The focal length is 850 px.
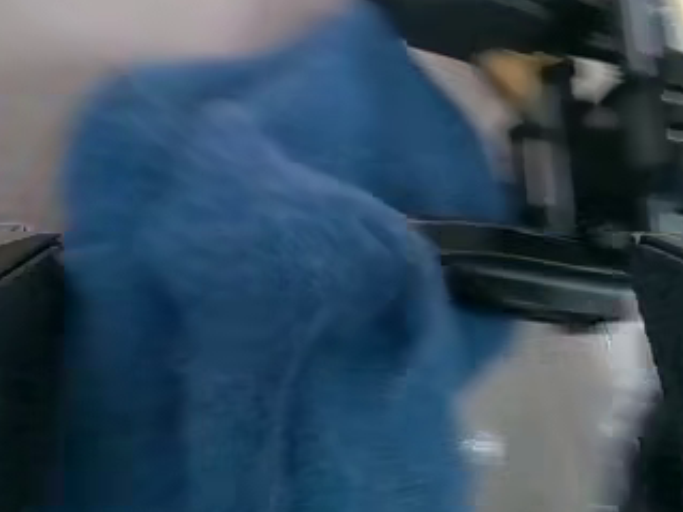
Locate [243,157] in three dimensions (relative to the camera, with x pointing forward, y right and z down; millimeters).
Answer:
(100, -12, -12)

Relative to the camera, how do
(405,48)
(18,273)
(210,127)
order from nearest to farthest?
(18,273) < (210,127) < (405,48)

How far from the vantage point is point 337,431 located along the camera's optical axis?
98mm

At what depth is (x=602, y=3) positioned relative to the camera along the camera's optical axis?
19.2 cm

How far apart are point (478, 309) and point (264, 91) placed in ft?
0.227

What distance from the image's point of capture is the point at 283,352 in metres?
0.091

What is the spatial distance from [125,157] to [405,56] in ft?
0.324

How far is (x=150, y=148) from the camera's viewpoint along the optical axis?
101mm

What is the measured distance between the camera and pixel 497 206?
0.199m

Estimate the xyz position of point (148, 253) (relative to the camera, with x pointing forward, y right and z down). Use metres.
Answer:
(0.094, -0.022, 0.000)

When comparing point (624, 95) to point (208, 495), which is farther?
point (624, 95)

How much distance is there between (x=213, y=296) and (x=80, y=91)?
4.2cm

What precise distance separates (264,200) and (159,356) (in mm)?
21

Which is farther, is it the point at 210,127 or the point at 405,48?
the point at 405,48

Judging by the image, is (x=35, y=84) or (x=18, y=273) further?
(x=35, y=84)

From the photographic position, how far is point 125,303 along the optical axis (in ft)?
0.305

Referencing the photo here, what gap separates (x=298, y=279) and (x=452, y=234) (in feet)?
0.259

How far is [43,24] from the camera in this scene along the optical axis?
0.111 metres

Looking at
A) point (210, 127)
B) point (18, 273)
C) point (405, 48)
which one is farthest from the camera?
point (405, 48)

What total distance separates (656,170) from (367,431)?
110 millimetres

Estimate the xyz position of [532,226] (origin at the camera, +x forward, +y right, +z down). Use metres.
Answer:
(0.203, 0.045, -0.007)

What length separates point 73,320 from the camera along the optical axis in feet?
0.308

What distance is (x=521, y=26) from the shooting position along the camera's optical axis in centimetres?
19.5
